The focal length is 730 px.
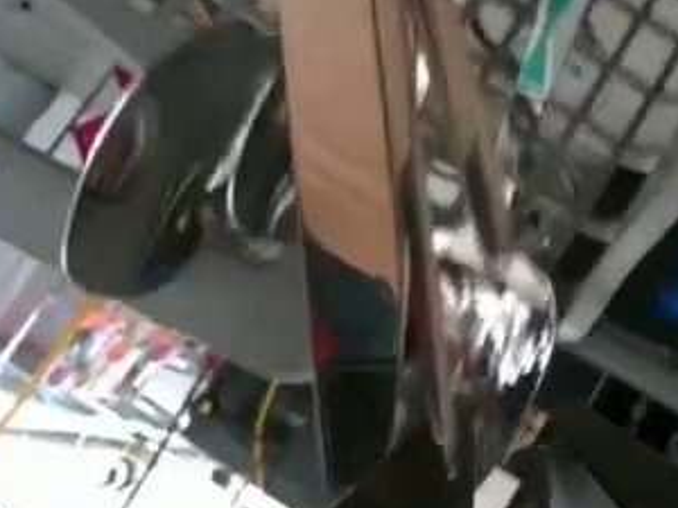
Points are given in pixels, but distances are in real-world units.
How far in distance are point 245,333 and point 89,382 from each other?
406.5 cm

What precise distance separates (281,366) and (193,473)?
4380 millimetres

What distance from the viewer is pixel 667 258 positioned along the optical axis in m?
2.003

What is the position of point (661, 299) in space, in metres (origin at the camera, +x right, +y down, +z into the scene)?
(0.915, 0.126, 1.970)

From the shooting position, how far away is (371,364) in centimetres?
10.5

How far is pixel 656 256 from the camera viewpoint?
79.33 inches

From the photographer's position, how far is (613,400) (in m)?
2.511

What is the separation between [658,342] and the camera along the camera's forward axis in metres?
1.941

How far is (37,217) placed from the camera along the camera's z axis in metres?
0.164

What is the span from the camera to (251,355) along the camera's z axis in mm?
151

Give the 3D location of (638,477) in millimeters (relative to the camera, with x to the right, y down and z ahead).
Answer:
(31, 23, 70)

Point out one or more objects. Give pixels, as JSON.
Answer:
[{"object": "spoon", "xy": [166, 181]}]

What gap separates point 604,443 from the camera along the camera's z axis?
8.0cm
